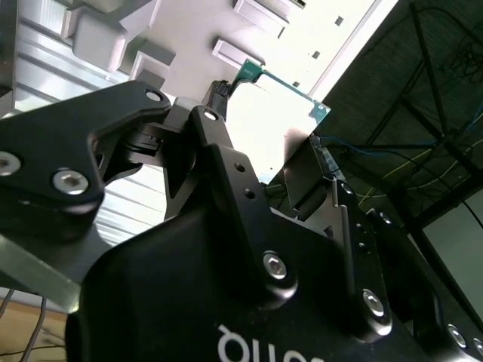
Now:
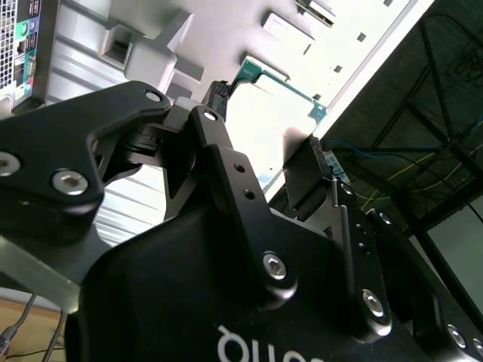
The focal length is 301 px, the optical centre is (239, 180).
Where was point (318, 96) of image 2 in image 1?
[297, 84]
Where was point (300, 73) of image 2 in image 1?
[276, 58]
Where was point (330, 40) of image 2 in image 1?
[306, 23]
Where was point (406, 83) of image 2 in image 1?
[401, 79]
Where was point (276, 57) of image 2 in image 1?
[250, 42]
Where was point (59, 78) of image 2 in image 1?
[26, 64]
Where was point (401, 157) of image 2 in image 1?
[397, 155]
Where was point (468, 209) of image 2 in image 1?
[463, 207]
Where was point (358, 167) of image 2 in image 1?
[353, 164]
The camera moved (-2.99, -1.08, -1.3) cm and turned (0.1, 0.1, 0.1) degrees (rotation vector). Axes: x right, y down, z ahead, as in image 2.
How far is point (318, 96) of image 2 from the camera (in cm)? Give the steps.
In image 1: (297, 84)
Lens distortion: small
With the camera's turn undone = (297, 84) rotated by (-0.1, -0.1, -0.1) degrees = (296, 85)
Shift in x = 296 - 318 = -22 px
Pixels from centre = 296 - 239 = 57 px
Depth = (focal length × move right - pixels from centre × move ahead) / shift = (301 × (-2.99) - 57 × (-1.3)) / (-22) = (-899.99 - (-74.1)) / (-22) = -825.89 / (-22) = 37.5 cm
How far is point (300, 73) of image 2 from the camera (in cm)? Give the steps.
In image 1: (276, 58)
Lens distortion: small
With the camera's turn undone = (276, 58) rotated by (-0.1, -0.1, -0.1) degrees = (275, 59)
Shift in x = 275 - 300 = -25 px
Pixels from centre = 275 - 239 = 36 px
Depth = (focal length × move right - pixels from centre × move ahead) / shift = (301 × (-2.99) - 36 × (-1.3)) / (-25) = (-899.99 - (-46.8)) / (-25) = -853.19 / (-25) = 34.1 cm
